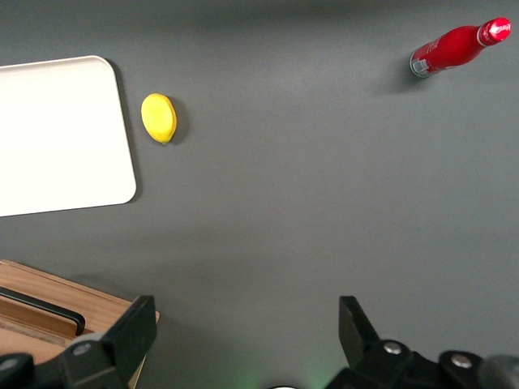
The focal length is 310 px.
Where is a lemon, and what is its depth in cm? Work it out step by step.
Position in the image: (157, 111)
Edges: (150, 95), (168, 141)
Size in pixels = √((168 − 150)² + (141 − 95)²) = 49 px
Real size ≈ 8.3 cm
Depth = focal length × real size / size in pixels = 310 × 8.3 / 49 = 52.5 cm
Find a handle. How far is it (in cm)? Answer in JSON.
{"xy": [17, 296], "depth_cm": 51.2}
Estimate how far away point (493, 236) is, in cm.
62.2
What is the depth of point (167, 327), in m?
0.663
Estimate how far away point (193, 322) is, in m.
0.661
